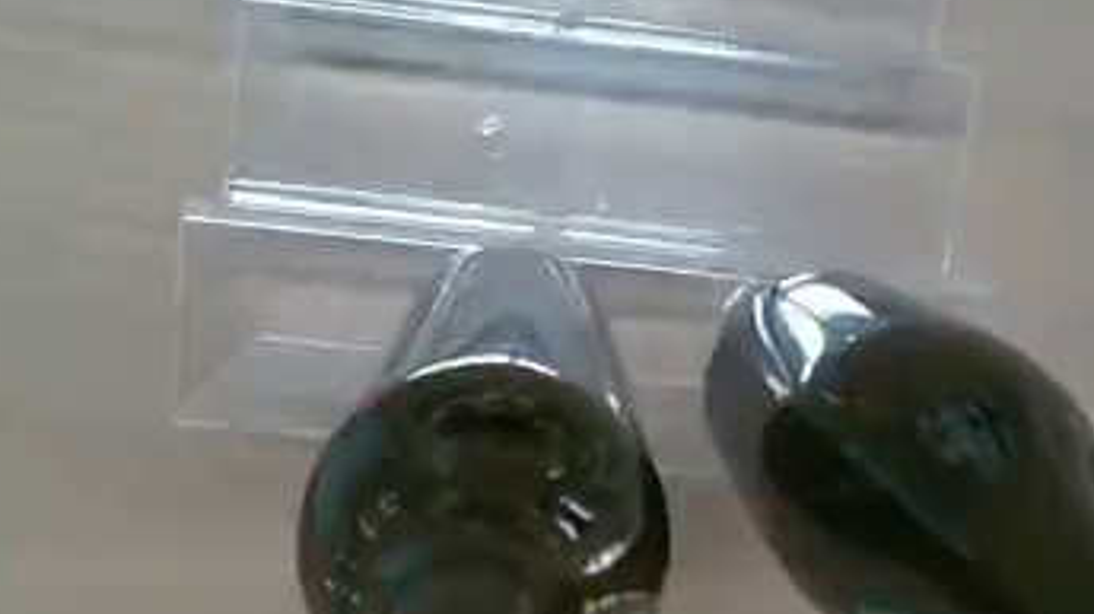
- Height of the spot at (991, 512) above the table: 13.1 in.
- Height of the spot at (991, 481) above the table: 12.7 in.
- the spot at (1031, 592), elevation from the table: 14.3 in.
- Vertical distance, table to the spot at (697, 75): 0.0 in.
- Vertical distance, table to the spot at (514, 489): 14.8 in.
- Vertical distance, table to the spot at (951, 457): 12.2 in.
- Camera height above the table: 22.7 in.
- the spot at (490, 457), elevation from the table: 14.6 in.
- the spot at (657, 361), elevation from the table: 0.0 in.
